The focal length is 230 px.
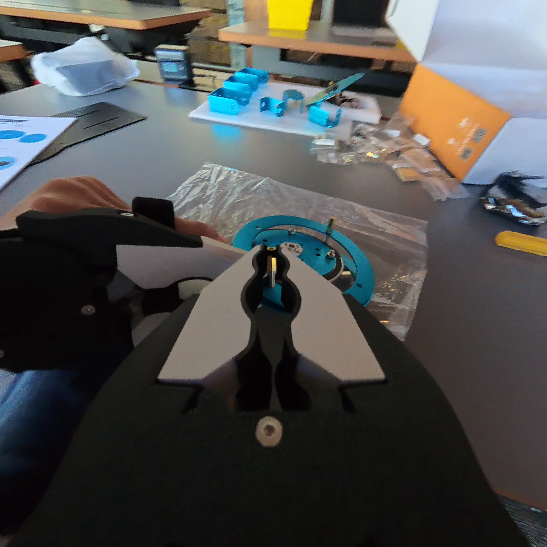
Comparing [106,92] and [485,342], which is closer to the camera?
[485,342]

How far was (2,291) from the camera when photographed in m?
0.098

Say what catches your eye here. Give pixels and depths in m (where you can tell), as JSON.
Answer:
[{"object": "blue disc assembly", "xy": [313, 263]}, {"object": "printed sheet", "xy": [26, 139], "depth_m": 0.363}, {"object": "small brass standoff", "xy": [273, 267]}, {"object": "clear plastic sheet", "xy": [296, 201]}, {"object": "white tray", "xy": [266, 121], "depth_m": 0.448}]

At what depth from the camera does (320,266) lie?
0.183 metres

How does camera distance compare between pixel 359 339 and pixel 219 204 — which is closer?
pixel 359 339

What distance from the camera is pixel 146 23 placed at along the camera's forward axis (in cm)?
115.8

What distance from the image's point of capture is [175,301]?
0.500 ft

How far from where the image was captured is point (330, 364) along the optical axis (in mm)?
67

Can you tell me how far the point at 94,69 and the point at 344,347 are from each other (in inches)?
28.60

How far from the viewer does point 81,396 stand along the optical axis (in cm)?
16.3

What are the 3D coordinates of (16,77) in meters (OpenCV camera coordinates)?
(-0.891, -0.679, 0.797)

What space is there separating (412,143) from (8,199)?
0.605 m

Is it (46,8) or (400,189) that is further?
(46,8)

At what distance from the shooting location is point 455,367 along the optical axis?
0.181 meters

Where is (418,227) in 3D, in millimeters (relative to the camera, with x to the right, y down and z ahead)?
(176, -56, 279)

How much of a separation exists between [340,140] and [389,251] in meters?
0.272

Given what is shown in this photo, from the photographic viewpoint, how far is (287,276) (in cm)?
10.6

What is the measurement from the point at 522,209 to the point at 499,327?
0.181 meters
